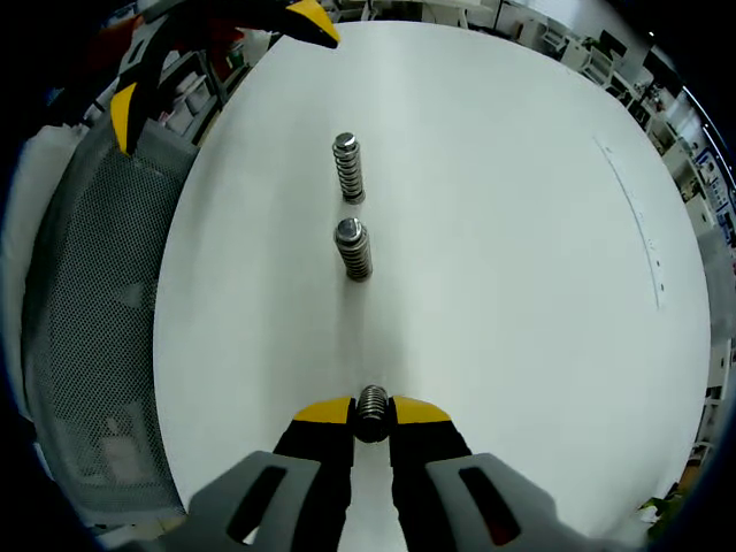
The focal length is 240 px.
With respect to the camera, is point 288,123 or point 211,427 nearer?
point 211,427

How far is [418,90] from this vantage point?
217 millimetres

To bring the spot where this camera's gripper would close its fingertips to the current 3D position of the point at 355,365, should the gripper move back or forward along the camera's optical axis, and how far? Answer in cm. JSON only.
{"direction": "forward", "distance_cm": 1.9}

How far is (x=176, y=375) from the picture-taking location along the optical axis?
0.467ft

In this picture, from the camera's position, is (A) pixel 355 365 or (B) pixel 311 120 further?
(B) pixel 311 120

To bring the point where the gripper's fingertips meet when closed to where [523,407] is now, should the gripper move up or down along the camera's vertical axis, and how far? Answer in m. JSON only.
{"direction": "down", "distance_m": 0.025}

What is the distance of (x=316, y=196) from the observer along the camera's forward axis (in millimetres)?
177

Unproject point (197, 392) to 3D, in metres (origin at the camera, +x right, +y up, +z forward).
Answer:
(-0.137, -0.084, 0.139)

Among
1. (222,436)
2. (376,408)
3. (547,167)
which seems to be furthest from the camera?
(547,167)

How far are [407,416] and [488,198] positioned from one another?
171 millimetres

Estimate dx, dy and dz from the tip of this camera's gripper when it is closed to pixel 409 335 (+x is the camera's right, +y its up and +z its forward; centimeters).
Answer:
(1.9, 3.0, 2.3)

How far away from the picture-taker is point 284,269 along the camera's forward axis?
0.531 feet

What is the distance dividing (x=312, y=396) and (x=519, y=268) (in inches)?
6.69

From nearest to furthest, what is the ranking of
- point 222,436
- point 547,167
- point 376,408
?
point 376,408, point 222,436, point 547,167

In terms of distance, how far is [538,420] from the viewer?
0.127 metres

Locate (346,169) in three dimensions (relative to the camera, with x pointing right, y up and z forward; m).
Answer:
(-0.016, 0.071, 0.137)

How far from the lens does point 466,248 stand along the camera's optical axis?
16.2 centimetres

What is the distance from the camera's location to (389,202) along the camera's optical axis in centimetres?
17.3

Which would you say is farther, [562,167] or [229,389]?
[562,167]

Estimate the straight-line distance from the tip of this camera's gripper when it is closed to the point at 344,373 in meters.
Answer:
0.029

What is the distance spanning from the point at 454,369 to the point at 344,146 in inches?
5.86

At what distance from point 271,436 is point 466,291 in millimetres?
166

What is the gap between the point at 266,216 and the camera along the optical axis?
174mm

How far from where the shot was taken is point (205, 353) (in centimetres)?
14.7

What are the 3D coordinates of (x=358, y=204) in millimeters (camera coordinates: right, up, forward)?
(-11, 60, 173)

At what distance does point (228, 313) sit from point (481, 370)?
0.181 metres

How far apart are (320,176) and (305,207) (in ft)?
0.105
